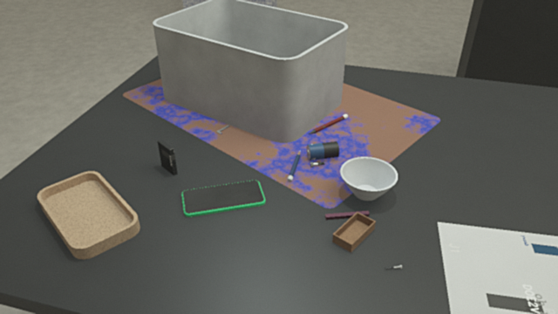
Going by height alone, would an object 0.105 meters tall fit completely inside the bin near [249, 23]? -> Yes.
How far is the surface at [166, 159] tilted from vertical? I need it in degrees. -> About 1 degree.
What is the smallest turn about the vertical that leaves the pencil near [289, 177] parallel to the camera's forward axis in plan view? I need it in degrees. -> About 13 degrees.
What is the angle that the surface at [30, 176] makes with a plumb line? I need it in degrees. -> About 90 degrees.
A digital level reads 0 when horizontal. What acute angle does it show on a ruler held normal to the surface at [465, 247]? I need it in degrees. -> About 90 degrees.
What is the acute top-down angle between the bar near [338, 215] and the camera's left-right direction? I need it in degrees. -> About 7 degrees.
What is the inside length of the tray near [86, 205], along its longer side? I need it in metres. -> About 0.183 meters.
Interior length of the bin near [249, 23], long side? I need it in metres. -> About 0.384 meters.
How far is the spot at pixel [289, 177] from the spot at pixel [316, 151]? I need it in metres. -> About 0.087 meters.
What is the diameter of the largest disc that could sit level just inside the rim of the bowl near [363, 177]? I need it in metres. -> About 0.095 meters.
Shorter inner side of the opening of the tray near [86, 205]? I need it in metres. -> About 0.101 meters.
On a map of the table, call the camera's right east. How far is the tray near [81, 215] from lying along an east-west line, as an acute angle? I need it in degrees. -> About 49 degrees.
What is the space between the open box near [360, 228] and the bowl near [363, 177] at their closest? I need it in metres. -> About 0.036 meters.
